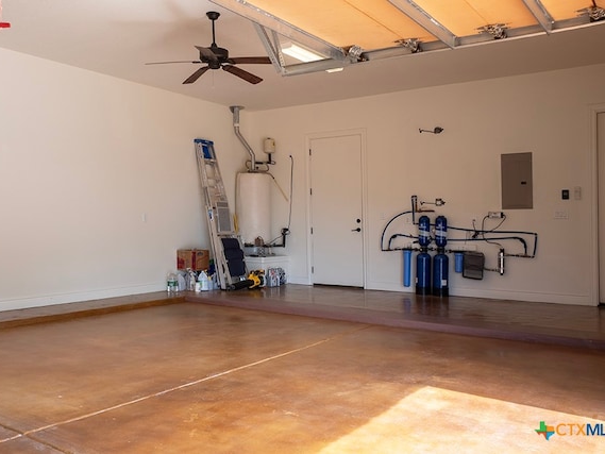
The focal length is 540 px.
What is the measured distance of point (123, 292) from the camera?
7617mm

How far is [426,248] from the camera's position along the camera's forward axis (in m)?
7.86

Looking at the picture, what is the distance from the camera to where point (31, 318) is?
596 centimetres

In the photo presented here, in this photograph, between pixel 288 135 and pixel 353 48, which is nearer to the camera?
pixel 353 48

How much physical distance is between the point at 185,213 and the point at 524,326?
5.28 metres

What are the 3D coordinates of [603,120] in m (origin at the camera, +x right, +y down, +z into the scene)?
(3.73, -1.32, 6.80)

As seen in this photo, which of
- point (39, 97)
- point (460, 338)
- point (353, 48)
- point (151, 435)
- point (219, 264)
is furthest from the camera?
point (219, 264)

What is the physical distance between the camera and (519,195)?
23.8 feet

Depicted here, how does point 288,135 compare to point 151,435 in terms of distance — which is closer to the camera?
point 151,435

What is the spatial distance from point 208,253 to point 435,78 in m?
4.21

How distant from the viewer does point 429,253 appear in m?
7.92

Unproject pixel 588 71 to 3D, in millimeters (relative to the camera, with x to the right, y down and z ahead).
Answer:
(3559, -1932, 6817)

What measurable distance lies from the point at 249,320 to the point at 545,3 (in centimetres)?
441

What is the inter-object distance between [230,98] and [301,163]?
1.61 m

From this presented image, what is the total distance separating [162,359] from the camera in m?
4.60

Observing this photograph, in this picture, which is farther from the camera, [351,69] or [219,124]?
[219,124]

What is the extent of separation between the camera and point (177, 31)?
558cm

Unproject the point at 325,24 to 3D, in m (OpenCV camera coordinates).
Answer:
(0.17, -1.47, 3.94)

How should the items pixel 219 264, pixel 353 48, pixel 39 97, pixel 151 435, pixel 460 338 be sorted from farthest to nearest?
pixel 219 264 → pixel 39 97 → pixel 460 338 → pixel 353 48 → pixel 151 435

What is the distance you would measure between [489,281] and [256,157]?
446 centimetres

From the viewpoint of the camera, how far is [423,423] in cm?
316

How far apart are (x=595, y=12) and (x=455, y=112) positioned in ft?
13.3

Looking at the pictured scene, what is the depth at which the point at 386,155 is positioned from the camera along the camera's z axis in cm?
829
